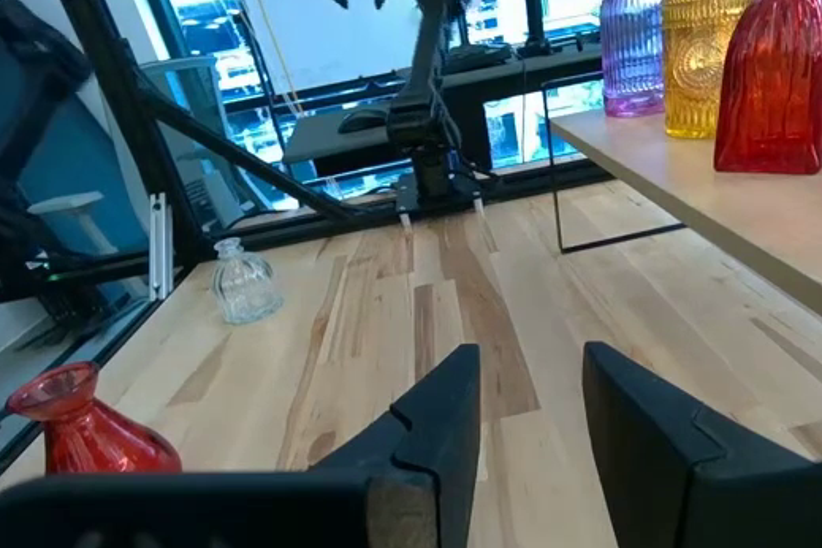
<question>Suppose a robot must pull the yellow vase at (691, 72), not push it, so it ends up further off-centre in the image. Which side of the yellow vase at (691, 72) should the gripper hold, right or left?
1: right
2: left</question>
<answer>1: right</answer>
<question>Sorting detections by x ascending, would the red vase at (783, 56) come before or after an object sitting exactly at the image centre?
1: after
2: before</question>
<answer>1: after</answer>
